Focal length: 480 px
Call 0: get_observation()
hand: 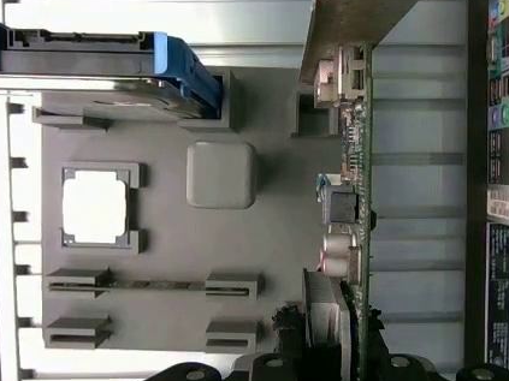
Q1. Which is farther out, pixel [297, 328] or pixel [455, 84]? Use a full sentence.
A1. Of the pair pixel [297, 328] and pixel [455, 84], the one farther out is pixel [455, 84].

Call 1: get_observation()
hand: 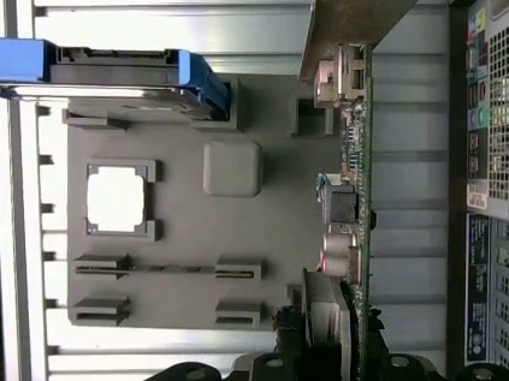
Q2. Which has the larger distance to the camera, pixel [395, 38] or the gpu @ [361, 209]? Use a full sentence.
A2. Seen from the camera, of pixel [395, 38] and the gpu @ [361, 209] the further one is pixel [395, 38].

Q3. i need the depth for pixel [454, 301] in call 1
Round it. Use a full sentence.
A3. The distance from the camera to pixel [454, 301] in call 1 is 0.36 m.

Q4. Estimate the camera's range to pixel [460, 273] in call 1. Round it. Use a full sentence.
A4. The camera sees pixel [460, 273] in call 1 at a depth of 0.36 m.

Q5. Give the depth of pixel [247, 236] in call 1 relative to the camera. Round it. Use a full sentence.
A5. Along the camera's viewing axis, pixel [247, 236] in call 1 is 0.39 m out.

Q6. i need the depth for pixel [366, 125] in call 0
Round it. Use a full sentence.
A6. Pixel [366, 125] in call 0 lies at roughly 0.12 m from the camera.

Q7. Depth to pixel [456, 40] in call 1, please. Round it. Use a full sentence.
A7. The camera is separated from pixel [456, 40] in call 1 by 0.35 m.

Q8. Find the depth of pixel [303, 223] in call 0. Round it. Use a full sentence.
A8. The image puts pixel [303, 223] in call 0 at a depth of 0.34 m.

